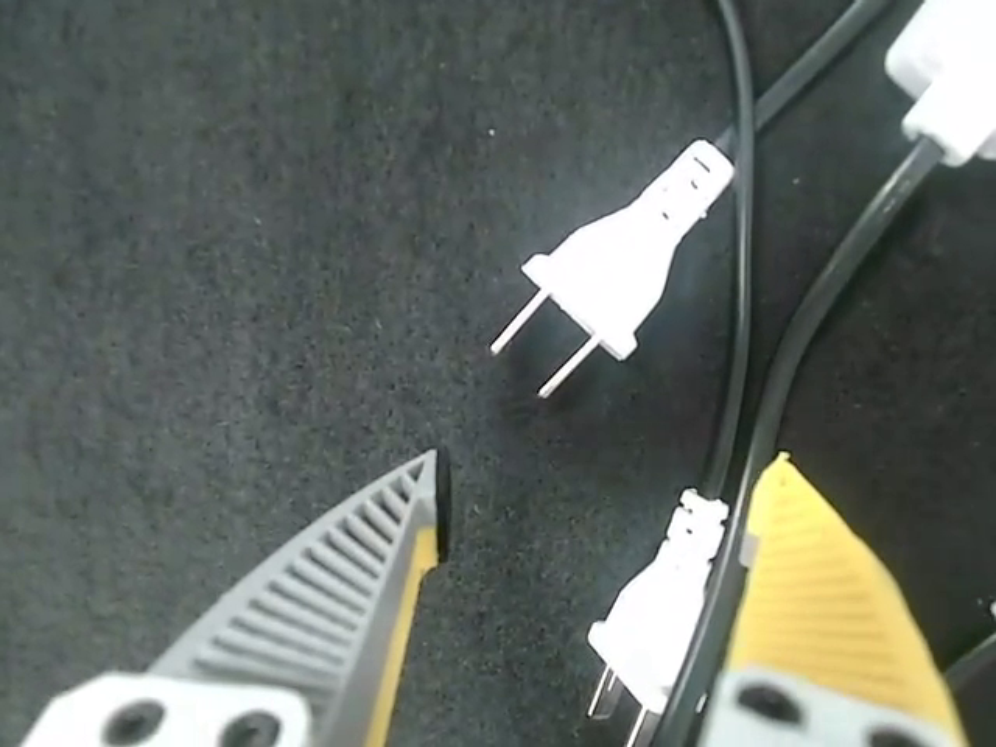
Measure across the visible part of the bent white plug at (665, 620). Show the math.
Actual size ~ 1.5 cm
Edge pixels: (616, 600), (693, 631)
Size in pixels = sqrt((693 - 616)**2 + (631 - 600)**2) = 83 px
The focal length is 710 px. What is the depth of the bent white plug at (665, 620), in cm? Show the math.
Depth = focal length * actual size / size in pixels = 710 * 1.5 / 83 = 12.8 cm
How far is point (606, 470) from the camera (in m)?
0.141
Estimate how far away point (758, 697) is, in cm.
6.9
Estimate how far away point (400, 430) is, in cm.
14.1
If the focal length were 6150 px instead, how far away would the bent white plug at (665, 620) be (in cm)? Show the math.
Depth = focal length * actual size / size in pixels = 6150 * 1.5 / 83 = 111.1 cm
